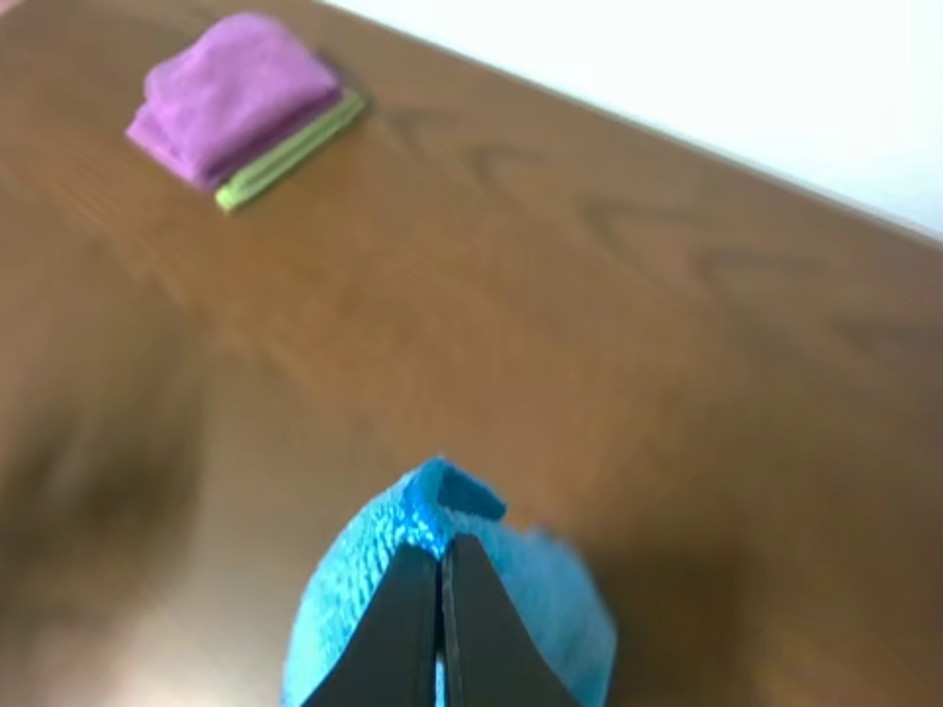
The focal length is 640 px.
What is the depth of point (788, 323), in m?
0.434
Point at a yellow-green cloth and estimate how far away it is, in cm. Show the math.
Position in the image: (276, 163)
Opposite edges: (220, 205), (361, 95)
Span in the image = sqrt((361 - 220)^2 + (205 - 95)^2) = 179 px
True span: about 15.5 cm
Depth = focal length * true span / span in the image = 640 * 15.5 / 179 = 55.4 cm
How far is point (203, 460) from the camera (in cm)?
43.4
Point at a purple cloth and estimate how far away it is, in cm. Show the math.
Position in the image: (246, 87)
Opposite edges: (150, 153), (300, 45)
Span in the image = sqrt((300 - 150)^2 + (153 - 45)^2) = 185 px
True span: about 15.3 cm
Depth = focal length * true span / span in the image = 640 * 15.3 / 185 = 52.9 cm
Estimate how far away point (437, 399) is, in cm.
43.6
